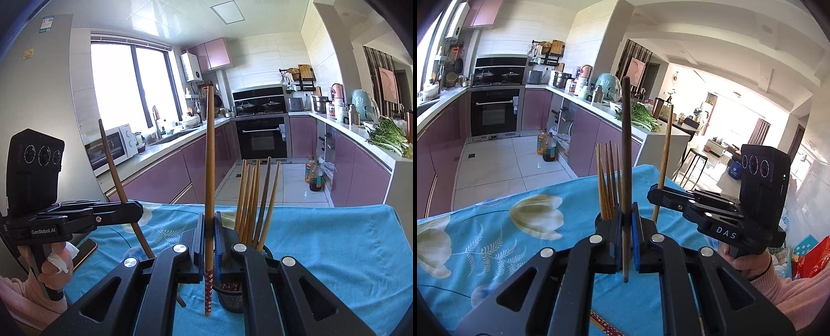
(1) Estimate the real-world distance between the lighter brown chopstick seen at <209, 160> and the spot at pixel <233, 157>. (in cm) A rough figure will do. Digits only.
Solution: 247
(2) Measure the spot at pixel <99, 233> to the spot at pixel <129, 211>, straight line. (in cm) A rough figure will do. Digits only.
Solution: 45
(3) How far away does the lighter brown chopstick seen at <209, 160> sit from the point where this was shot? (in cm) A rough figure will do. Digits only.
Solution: 11
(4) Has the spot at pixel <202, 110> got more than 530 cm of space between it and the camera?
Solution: No
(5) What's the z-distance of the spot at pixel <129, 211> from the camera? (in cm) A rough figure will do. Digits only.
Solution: 12
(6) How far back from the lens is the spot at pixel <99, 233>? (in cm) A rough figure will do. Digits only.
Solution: 43
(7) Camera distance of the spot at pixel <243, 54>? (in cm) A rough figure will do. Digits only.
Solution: 213
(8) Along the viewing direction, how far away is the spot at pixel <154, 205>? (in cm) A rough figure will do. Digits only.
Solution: 51
